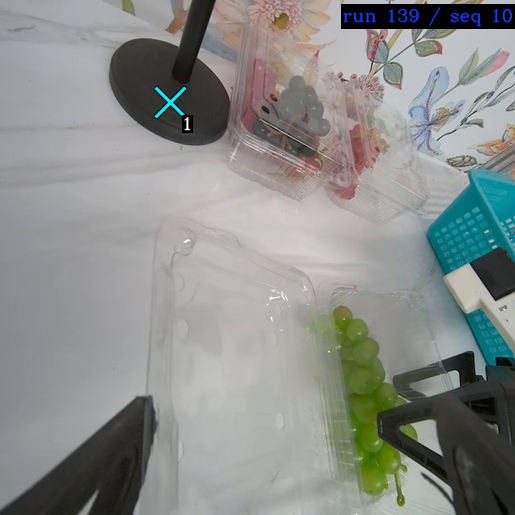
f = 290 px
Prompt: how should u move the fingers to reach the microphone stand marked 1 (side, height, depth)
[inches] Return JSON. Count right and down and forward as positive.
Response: {"right_in": -4.5, "down_in": -3.2, "forward_in": 9.0}

